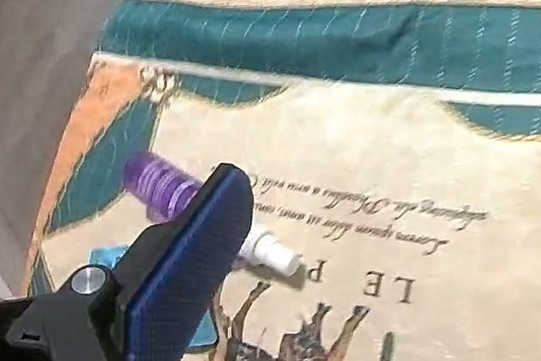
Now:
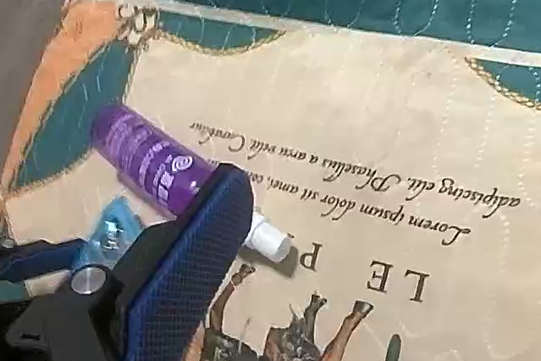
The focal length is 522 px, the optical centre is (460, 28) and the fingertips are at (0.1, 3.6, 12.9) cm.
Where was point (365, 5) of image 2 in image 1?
[353, 61]
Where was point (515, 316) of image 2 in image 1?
[488, 311]
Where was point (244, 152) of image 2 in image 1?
[257, 188]
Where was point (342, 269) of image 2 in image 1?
[343, 279]
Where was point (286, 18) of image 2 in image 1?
[288, 75]
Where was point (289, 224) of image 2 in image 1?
[297, 245]
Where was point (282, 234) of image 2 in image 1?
[291, 253]
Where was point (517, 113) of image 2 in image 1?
[483, 143]
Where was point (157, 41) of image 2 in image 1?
[177, 99]
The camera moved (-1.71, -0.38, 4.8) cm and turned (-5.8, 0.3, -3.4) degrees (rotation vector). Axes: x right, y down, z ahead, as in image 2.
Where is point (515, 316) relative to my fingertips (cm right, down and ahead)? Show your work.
Match in image 1: (488, 311)
Lens distortion: noticeable, but triangulation still works here
With the camera's turn undone = (488, 311) rotated by (5.8, -0.3, 3.4) degrees = (469, 247)
Parallax in y = 247 - 316 = -69 px
Pixels from centre = 247 - 28 = 219 px
Depth = (focal length * move down - pixels from centre * move ahead) / parallax = (522 * (-0.38) - 219 * 4.8) / (-69) = (-198.36 - 1051.2) / (-69) = -1249.56 / (-69) = 18.1 cm
Right of the camera ~ 2.1 cm
Down from the camera ~ 11.3 cm
Offset = (right, down, depth) - fingertips = (2.1, 11.3, 18.1) - (0.1, 3.6, 12.9) = (2.0, 7.7, 5.2) cm
Between the fingers? no
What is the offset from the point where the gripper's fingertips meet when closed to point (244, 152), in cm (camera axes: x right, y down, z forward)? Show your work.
Match in image 1: (257, 188)
Lens distortion: too large to triangulate
Depth by eye ~ 23.6 cm
Right of the camera ~ -10.6 cm
Down from the camera ~ 6.1 cm
Offset = (right, down, depth) - fingertips = (-10.6, 6.1, 23.6) - (0.1, 3.6, 12.9) = (-10.7, 2.5, 10.7) cm
Between the fingers? no
